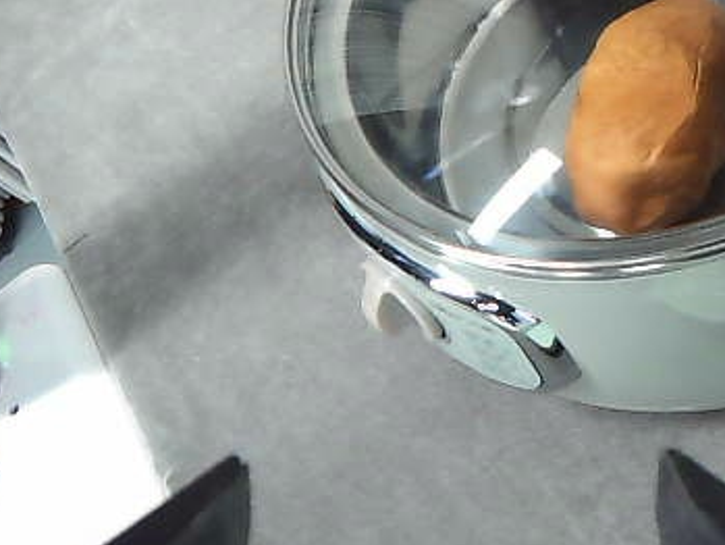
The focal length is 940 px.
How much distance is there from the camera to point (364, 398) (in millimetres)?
426

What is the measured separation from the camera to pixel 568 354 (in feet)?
0.990

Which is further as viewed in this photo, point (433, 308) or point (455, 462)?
point (455, 462)

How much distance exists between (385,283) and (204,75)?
0.295m

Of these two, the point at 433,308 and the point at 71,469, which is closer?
the point at 433,308

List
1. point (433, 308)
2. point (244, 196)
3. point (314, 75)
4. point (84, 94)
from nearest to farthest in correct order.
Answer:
point (433, 308), point (314, 75), point (244, 196), point (84, 94)

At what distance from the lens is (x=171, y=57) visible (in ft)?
1.939

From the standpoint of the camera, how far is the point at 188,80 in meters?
0.574

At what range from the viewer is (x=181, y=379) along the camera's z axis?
0.476 metres

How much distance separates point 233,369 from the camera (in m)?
0.465

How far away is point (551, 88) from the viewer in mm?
416

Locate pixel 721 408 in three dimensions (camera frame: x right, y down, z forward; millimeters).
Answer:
(129, 49, 329)

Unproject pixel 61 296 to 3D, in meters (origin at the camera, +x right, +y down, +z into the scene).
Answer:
(-0.165, 0.013, 0.538)

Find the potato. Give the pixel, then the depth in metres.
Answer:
[659,107], 0.304 metres

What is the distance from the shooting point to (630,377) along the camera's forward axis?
1.001 feet

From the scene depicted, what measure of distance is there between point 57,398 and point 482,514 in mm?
243

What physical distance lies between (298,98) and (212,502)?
0.233 metres

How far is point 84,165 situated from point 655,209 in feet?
1.235
